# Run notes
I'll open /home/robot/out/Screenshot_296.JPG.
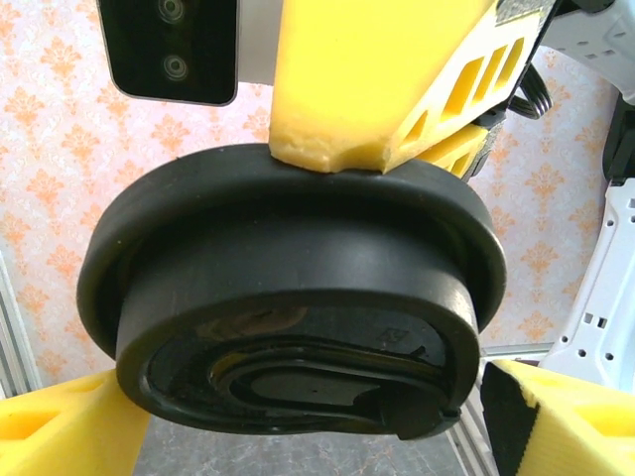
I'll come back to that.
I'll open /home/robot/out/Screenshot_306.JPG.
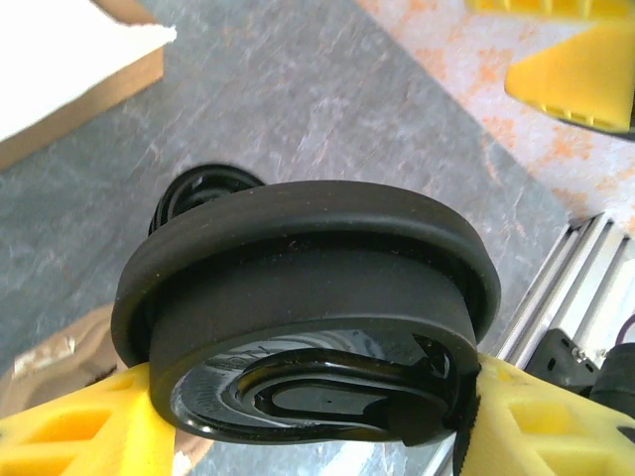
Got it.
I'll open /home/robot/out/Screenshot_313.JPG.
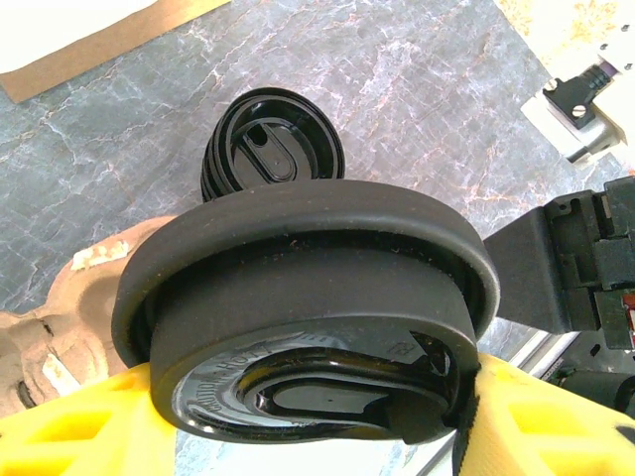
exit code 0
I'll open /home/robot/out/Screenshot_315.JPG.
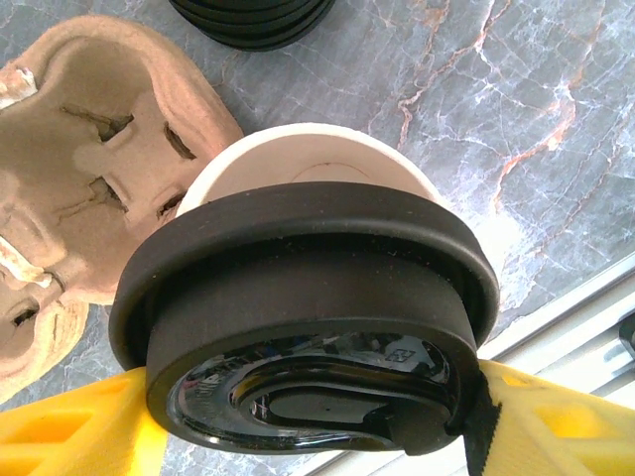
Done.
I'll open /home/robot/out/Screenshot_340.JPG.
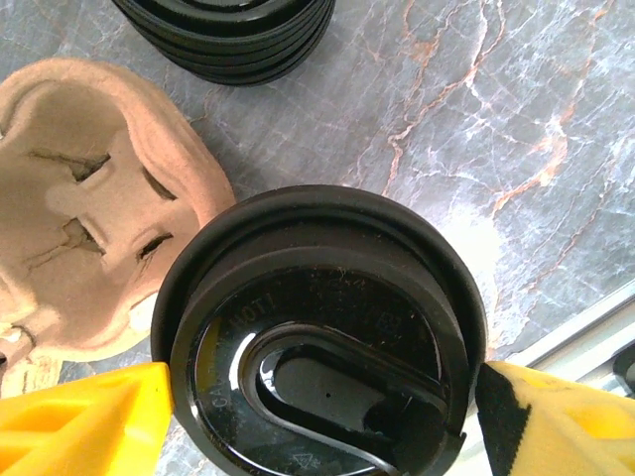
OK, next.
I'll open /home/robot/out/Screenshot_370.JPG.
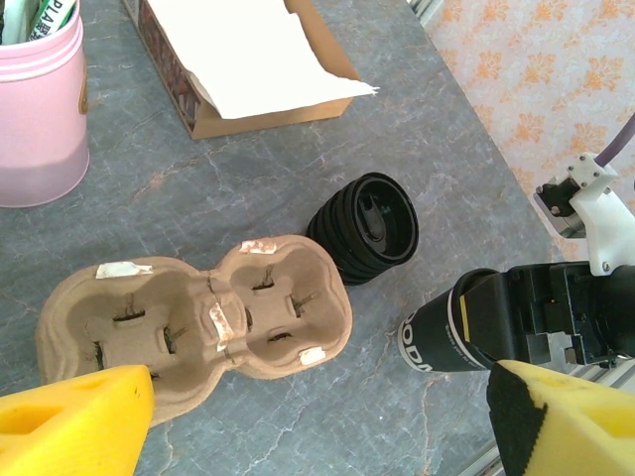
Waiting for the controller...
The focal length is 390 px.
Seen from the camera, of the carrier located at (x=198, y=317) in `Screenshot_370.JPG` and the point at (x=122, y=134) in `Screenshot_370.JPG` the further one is the point at (x=122, y=134) in `Screenshot_370.JPG`.
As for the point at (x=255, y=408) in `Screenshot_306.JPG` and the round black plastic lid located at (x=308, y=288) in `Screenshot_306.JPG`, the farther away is the point at (x=255, y=408) in `Screenshot_306.JPG`.
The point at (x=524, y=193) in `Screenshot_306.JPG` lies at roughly 19.5 inches from the camera.
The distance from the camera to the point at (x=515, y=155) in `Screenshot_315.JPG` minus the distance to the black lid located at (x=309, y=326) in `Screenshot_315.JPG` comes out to 5.8 inches.
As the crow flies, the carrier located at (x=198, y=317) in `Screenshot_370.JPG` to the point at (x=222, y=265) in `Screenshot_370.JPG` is 1.7 inches.
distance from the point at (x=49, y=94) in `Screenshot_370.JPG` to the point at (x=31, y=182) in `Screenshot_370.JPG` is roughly 3.5 inches
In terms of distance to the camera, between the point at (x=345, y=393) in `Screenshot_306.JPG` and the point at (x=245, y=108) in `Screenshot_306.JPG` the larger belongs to the point at (x=245, y=108) in `Screenshot_306.JPG`.
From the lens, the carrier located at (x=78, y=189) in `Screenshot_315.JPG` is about 7.5 inches away.
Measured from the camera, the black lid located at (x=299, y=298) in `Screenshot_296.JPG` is 2.2 inches away.
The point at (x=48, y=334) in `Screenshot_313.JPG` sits 8.3 inches from the camera.
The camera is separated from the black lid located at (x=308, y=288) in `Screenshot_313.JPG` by 2.5 inches.
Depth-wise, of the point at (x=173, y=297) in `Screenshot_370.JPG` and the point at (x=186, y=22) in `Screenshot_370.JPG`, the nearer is the point at (x=173, y=297) in `Screenshot_370.JPG`.
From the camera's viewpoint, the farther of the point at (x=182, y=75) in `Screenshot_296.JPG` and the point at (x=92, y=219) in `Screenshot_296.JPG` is the point at (x=92, y=219) in `Screenshot_296.JPG`.
